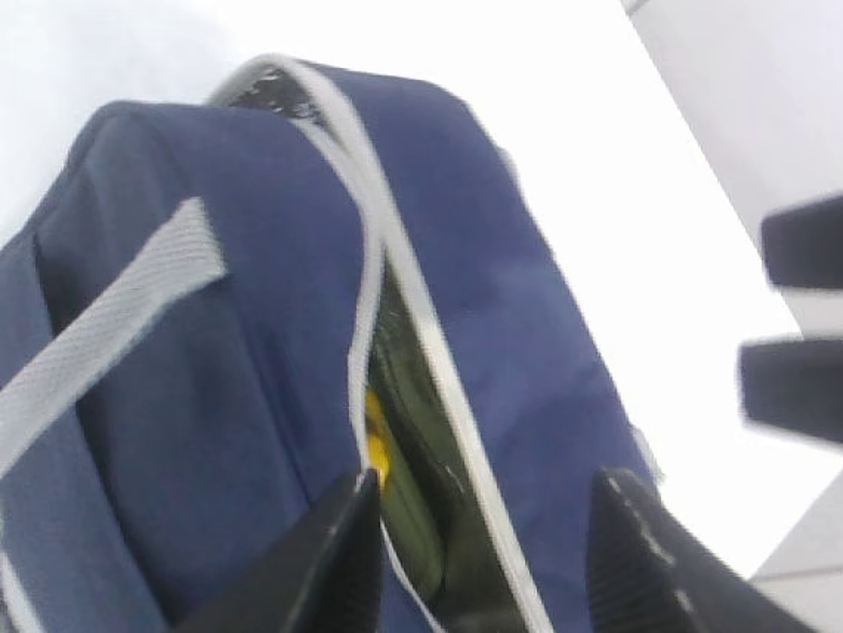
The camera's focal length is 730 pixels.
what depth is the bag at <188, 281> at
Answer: 160 mm
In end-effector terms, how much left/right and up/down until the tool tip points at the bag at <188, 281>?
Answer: 65 mm to the left and 29 mm up
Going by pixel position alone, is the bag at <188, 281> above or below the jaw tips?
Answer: above
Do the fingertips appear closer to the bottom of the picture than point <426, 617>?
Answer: no
